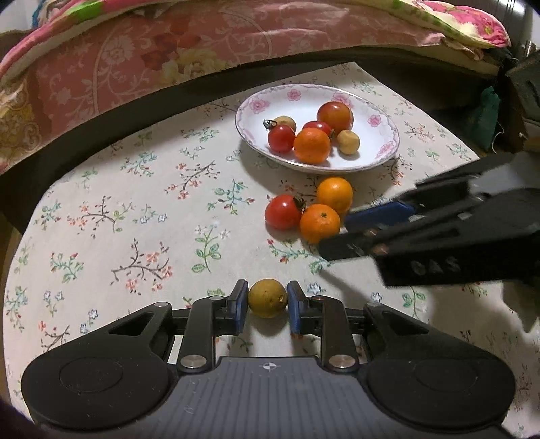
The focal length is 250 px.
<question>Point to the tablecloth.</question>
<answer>(134, 202)</answer>
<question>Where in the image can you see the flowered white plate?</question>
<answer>(303, 98)</answer>
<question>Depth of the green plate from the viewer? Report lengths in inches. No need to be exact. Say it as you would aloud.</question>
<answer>Can't see any green plate.</answer>
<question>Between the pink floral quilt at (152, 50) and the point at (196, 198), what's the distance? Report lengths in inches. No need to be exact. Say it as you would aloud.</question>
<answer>Eight inches.</answer>
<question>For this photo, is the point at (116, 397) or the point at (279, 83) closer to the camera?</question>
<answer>The point at (116, 397).</answer>
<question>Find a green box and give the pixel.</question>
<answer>Not in the image.</answer>
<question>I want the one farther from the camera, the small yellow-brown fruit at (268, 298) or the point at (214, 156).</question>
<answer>The point at (214, 156).</answer>
